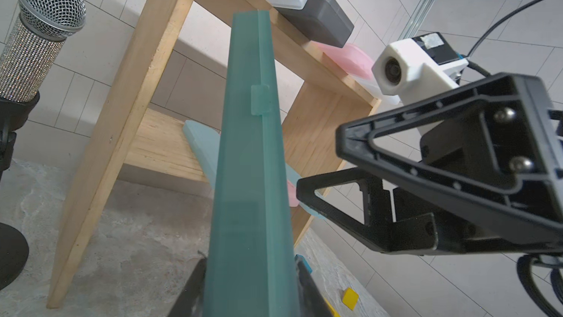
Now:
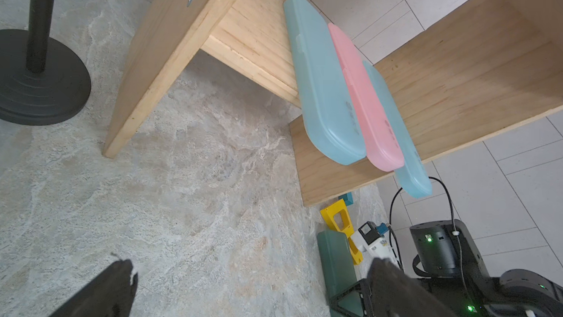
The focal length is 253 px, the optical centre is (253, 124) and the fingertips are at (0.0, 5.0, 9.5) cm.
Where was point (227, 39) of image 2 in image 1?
[141, 152]
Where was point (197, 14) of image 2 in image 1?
[116, 143]
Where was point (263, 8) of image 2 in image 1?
[166, 133]
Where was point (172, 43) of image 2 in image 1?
[102, 169]
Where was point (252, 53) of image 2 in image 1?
[161, 156]
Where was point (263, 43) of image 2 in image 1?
[168, 150]
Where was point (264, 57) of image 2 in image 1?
[171, 157]
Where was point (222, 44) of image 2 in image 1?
[138, 155]
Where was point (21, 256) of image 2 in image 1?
out of view
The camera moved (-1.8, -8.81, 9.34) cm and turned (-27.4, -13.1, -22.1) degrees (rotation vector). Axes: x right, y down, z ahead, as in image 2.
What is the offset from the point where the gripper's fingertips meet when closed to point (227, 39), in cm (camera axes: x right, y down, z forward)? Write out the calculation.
Same point in image 1: (141, 152)
Lens distortion: small, but non-square pixels can throw off triangulation
Estimated depth ≈ 20.0 cm
Right of the camera ≈ -2.0 cm
Down from the camera ≈ -6.3 cm
From the fingertips = (right, down, depth) - fingertips = (-2.0, -6.3, 20.0) - (0.0, 5.0, 9.5) = (-2.0, -11.3, 10.5) cm
Between the fingers? no
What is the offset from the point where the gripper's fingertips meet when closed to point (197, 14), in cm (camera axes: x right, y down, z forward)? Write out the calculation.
Same point in image 1: (116, 143)
Lens distortion: small, but non-square pixels can throw off triangulation
Estimated depth ≈ 16.9 cm
Right of the camera ≈ -3.7 cm
Down from the camera ≈ -6.9 cm
From the fingertips = (right, down, depth) - fingertips = (-3.7, -6.9, 16.9) - (0.0, 5.0, 9.5) = (-3.7, -11.9, 7.4) cm
Between the fingers? no
